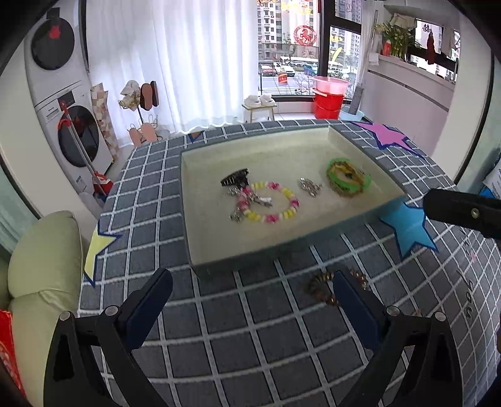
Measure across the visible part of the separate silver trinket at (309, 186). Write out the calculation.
Actual span ≈ 3.2 cm
Endpoints: (298, 181), (319, 191)
Span in pixels = √((319 − 298)² + (191 − 181)²) = 23 px
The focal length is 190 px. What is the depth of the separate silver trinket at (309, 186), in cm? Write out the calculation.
Depth = focal length × actual span ÷ span in pixels = 190 × 3.2 ÷ 23 = 26.4 cm
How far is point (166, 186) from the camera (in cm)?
28.4
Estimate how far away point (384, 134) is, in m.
0.398
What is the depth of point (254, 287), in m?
0.177
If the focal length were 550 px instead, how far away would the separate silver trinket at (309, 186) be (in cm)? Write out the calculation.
Depth = focal length × actual span ÷ span in pixels = 550 × 3.2 ÷ 23 = 76.5 cm
